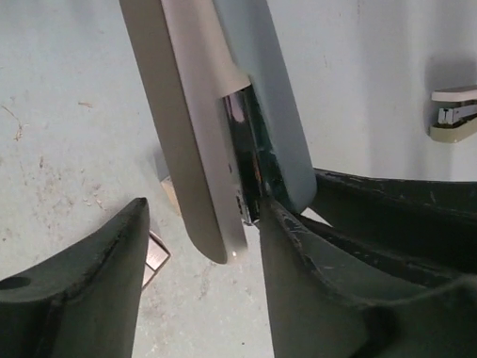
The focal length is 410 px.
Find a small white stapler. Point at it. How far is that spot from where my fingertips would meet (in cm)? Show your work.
Where the fingertips would meet: at (203, 205), depth ≈ 14.9 cm
Small white stapler: at (471, 106), depth ≈ 40.5 cm
Ahead = object depth - fingertip depth = 40.5 - 14.9 = 25.6 cm
Right of the fingertips ≈ 26.7 cm
Down from the fingertips ≈ -6.9 cm
Straight-line distance = √(ahead² + right² + down²) = √(25.6² + 26.7² + (-6.9)²) = 37.6 cm
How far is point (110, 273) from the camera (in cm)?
9.0
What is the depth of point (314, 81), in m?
0.31
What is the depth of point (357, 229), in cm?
15.6
